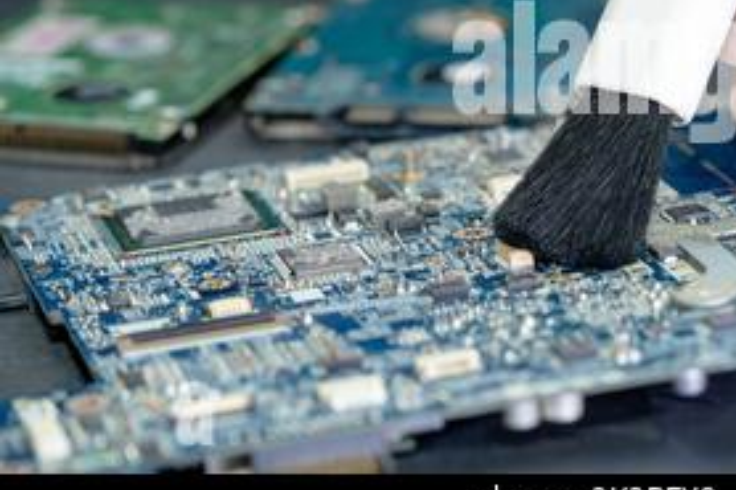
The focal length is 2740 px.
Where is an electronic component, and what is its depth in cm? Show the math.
Location: (416, 62)
Edges: (247, 101), (597, 17)
Size in pixels = √((597 - 247)² + (101 - 17)²) = 360 px
Actual size ≈ 8.3 cm
Distance from the camera = focal length · actual size / size in pixels = 2740 · 8.3 / 360 = 63.2 cm
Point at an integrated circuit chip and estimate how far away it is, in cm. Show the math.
Location: (189, 221)
Edges: (112, 231), (271, 213)
Size in pixels = √((271 - 112)² + (231 - 213)²) = 160 px
Actual size ≈ 3.1 cm
Distance from the camera = focal length · actual size / size in pixels = 2740 · 3.1 / 160 = 53.1 cm
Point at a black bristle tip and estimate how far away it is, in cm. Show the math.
Location: (591, 186)
Edges: (536, 255), (652, 104)
Size in pixels = √((652 - 536)² + (255 - 104)²) = 190 px
Actual size ≈ 3.5 cm
Distance from the camera = focal length · actual size / size in pixels = 2740 · 3.5 / 190 = 50.5 cm
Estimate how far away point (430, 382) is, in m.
0.46
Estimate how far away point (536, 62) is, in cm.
62.9
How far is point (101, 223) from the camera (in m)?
0.53
